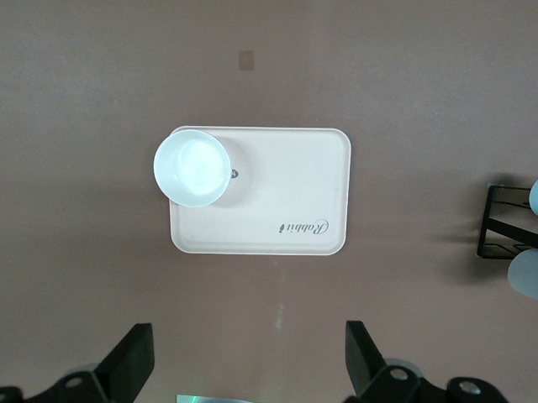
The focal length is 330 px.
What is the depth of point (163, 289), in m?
0.602
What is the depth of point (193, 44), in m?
0.518
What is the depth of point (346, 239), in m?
0.582
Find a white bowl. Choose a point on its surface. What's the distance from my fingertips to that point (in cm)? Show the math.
Where the fingertips would meet: pixel (251, 328), depth ≈ 16.4 cm
White bowl: pixel (191, 163), depth ≈ 53.9 cm
Forward = object depth − fingertip depth = 53.9 − 16.4 = 37.5 cm
Right of the fingertips ≈ -12.3 cm
Down from the fingertips ≈ -13.2 cm
Total distance = √(forward² + right² + down²) = √(37.5² + (-12.3)² + (-13.2)²) = 41.6 cm
